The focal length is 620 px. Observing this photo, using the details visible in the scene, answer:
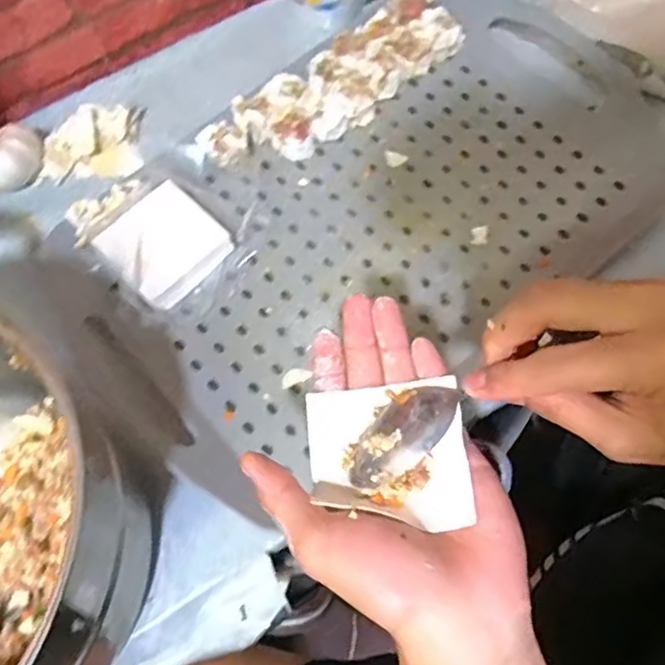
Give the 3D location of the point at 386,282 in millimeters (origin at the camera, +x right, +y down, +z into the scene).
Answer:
(41, -37, 463)

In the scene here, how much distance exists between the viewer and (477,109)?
0.515 m

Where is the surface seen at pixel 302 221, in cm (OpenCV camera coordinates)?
(-2.4, -8.7, 49.1)

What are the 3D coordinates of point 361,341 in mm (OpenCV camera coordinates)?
(14, 4, 310)

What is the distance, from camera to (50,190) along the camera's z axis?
1.718ft

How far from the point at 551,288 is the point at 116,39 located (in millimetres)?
458

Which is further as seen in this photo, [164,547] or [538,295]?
[164,547]

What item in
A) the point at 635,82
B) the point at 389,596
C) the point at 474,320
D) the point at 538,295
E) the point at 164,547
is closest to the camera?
the point at 389,596

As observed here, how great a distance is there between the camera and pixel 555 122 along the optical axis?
19.75 inches

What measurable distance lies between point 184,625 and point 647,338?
1.052ft

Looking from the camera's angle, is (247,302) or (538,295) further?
(247,302)

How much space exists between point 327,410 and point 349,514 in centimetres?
5.9

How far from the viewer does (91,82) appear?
55.4 centimetres

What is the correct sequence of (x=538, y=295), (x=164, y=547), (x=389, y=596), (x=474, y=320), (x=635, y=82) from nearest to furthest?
(x=389, y=596), (x=538, y=295), (x=164, y=547), (x=474, y=320), (x=635, y=82)

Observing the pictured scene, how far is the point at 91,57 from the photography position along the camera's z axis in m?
0.547

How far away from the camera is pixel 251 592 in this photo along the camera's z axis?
39.3 cm

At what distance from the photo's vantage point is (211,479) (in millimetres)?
391

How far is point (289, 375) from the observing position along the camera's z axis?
0.432 m

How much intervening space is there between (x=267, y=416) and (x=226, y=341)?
65 millimetres

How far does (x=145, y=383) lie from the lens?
16.79 inches

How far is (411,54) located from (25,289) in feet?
1.181

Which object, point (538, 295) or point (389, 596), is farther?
point (538, 295)

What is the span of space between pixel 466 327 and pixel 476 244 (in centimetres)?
6.6
